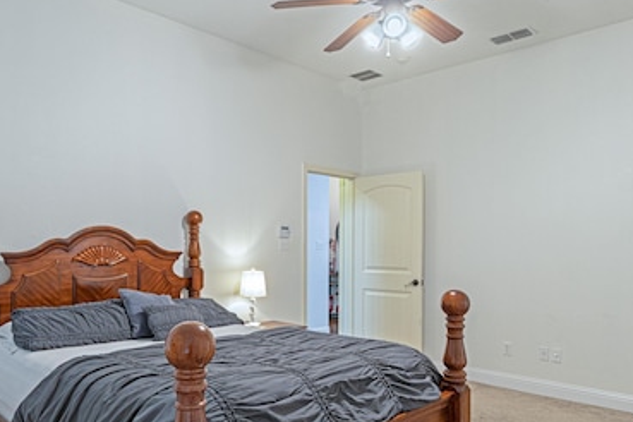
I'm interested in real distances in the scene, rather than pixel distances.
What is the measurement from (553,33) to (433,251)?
2.10 meters

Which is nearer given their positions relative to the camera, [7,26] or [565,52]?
[7,26]

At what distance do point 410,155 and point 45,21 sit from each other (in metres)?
3.48

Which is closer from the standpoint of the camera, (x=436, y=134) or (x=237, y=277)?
(x=237, y=277)

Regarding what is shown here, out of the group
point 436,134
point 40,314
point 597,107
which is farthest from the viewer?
point 436,134

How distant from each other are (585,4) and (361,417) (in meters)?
3.47

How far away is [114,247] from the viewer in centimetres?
354

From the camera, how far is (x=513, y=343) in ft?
15.3

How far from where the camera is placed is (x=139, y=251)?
369 cm

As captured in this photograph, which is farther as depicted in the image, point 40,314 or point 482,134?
point 482,134

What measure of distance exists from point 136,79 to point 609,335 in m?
4.11

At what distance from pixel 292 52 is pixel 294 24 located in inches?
23.7

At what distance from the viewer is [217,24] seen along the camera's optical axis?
165 inches

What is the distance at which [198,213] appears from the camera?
4.07 m

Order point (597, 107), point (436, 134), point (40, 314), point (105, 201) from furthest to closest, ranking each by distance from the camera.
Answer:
point (436, 134) > point (597, 107) > point (105, 201) > point (40, 314)

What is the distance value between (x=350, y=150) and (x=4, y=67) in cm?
345

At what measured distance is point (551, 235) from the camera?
4.56 m

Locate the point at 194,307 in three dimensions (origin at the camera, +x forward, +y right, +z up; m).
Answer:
(3.41, -0.82, -0.65)

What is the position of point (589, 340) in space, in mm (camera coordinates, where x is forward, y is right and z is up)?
(4299, 2162, -1049)

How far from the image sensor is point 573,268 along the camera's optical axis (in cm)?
443

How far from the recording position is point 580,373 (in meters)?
4.31

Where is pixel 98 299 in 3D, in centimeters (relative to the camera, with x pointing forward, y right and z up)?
(336, -147, -59)

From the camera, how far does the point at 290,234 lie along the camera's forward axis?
4966 mm
